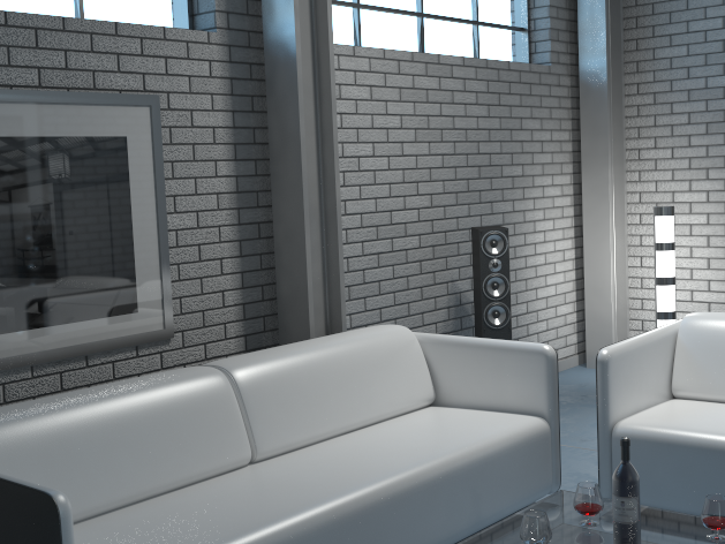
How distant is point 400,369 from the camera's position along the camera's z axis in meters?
4.24

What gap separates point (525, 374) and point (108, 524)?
1.77 meters

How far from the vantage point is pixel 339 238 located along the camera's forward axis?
4648 millimetres

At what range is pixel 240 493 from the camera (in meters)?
3.24

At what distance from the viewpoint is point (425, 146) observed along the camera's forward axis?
18.3 ft

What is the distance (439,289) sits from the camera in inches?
225

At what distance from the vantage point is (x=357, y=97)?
516 centimetres

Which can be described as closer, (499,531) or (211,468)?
(499,531)

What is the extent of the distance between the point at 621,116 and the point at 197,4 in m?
3.25

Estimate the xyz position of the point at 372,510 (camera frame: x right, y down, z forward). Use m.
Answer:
(0.03, 0.74, 3.20)

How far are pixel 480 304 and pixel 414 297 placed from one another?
0.38m

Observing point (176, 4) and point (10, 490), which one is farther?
point (176, 4)

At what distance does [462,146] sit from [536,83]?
91 cm

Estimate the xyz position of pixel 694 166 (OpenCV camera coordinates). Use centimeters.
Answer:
(213, -68, 649)

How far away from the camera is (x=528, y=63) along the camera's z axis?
634 centimetres

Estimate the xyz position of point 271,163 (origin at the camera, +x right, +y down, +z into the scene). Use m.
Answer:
(-0.41, -0.49, 4.58)

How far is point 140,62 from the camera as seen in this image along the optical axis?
13.7 ft

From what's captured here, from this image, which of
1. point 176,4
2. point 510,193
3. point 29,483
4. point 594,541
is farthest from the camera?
point 510,193

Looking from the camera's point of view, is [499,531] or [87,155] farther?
[87,155]

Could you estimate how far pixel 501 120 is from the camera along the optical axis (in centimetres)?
614

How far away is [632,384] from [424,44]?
2.64 meters

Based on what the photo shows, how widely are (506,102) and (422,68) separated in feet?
2.74

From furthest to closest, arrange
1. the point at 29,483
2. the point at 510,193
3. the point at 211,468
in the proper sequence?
the point at 510,193 > the point at 211,468 > the point at 29,483
